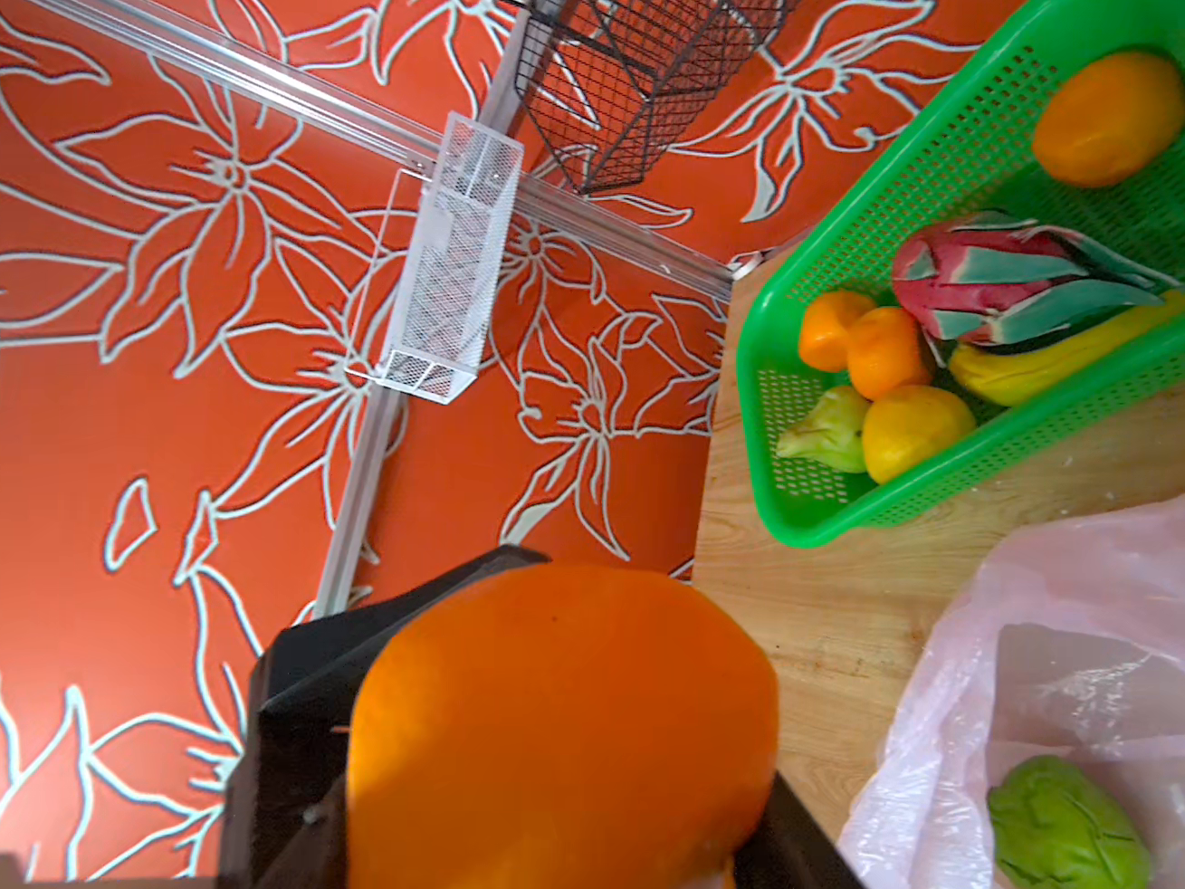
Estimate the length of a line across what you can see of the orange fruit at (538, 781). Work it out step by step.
True size ≈ 5.4 cm
Endpoints: (347, 781), (770, 781)
Size in pixels = 770 - 347 = 423 px
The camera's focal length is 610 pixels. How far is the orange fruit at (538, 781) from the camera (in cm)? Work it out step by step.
Distance = focal length * true size / size in pixels = 610 * 5.4 / 423 = 7.8 cm
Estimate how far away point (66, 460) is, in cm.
59.0
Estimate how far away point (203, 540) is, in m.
0.623
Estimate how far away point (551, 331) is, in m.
0.805
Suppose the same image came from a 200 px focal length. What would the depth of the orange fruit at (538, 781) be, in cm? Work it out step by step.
Distance = focal length * true size / size in pixels = 200 * 5.4 / 423 = 2.6 cm
